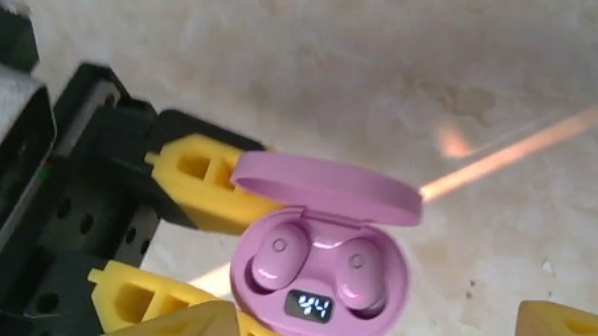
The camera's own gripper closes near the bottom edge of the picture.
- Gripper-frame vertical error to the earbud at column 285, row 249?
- The TCP, moving up or down in the gripper's own frame to center on the earbud at column 285, row 249, needs to go 3.2 centimeters down.
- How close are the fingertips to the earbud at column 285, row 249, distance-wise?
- Measured at the fingertips, my distance to the earbud at column 285, row 249 is 7.5 centimeters.
